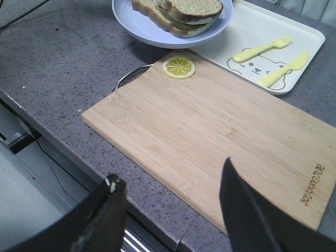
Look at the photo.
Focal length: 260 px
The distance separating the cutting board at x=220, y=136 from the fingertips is 10in.
